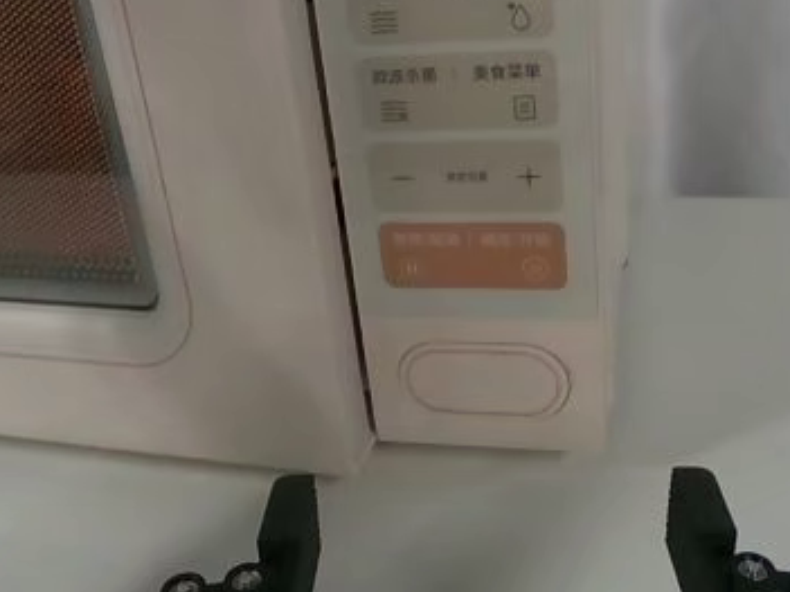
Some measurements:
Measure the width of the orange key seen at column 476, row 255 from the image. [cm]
Close to 2.2 cm.
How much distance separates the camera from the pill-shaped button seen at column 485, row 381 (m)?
Looks like 0.295 m.
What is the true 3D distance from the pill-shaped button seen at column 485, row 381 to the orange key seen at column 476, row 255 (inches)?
It's about 1.8 in.
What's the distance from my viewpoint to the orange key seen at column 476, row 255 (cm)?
Around 27.6 cm.
